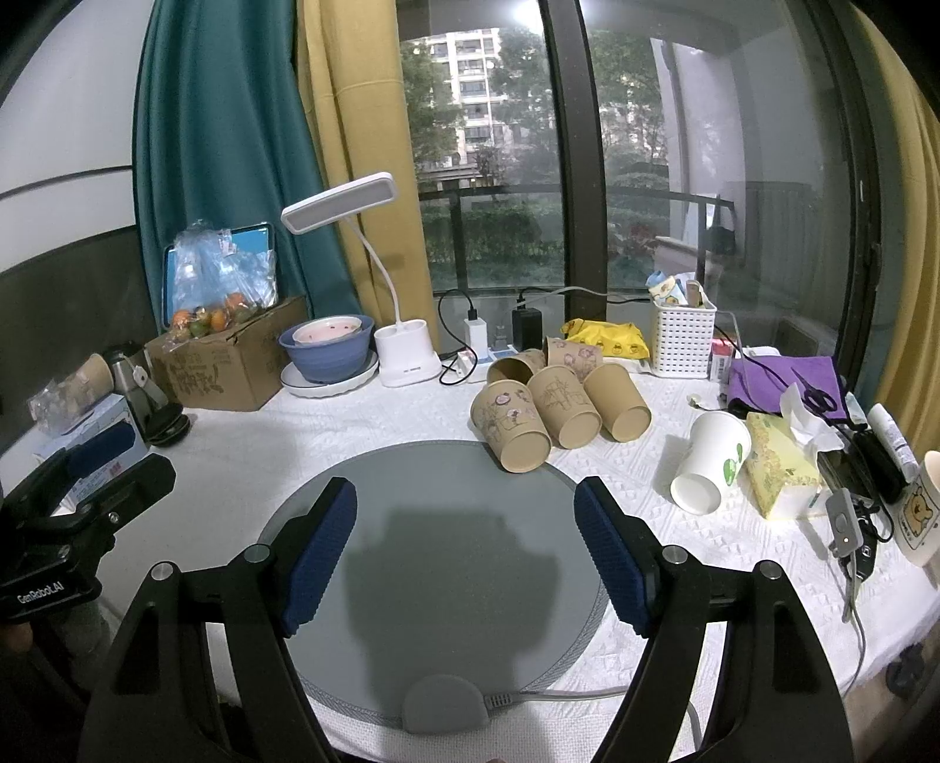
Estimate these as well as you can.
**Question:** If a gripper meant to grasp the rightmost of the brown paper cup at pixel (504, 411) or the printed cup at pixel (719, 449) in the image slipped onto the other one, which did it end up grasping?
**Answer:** The brown paper cup

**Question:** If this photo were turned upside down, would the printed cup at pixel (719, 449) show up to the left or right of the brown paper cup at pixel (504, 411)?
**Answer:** Left

